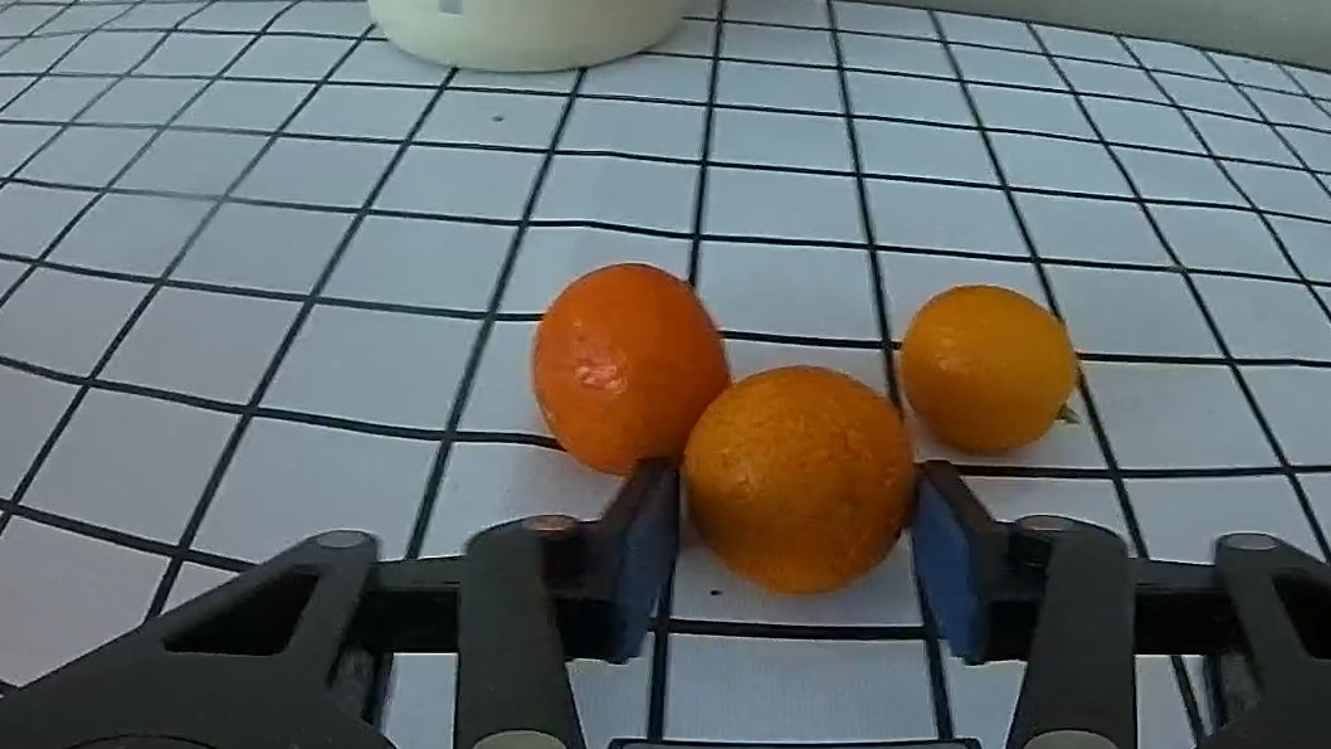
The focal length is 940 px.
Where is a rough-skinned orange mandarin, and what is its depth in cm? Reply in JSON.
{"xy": [624, 355], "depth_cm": 16.3}
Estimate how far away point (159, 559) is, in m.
0.14
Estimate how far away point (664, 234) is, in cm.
25.3
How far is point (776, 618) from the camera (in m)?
0.16
